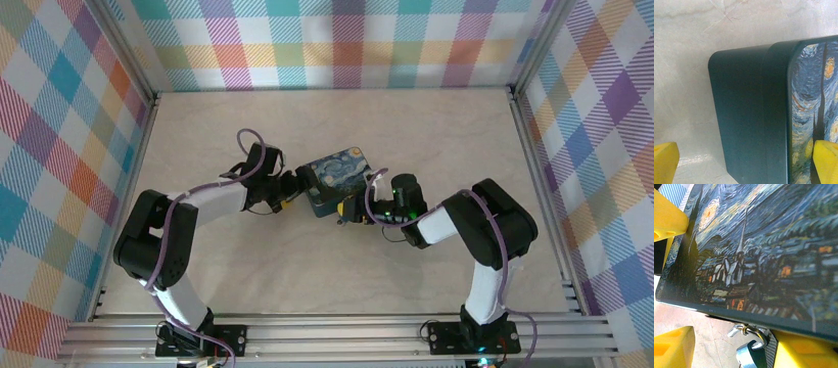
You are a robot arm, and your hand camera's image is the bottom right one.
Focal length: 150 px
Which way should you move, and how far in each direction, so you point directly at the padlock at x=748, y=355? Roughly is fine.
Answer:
Right: 1 centimeter; down: 2 centimeters.
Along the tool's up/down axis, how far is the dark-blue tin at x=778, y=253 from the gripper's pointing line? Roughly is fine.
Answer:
Up: 6 centimeters.
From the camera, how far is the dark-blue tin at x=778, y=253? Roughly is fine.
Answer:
~4 centimeters.
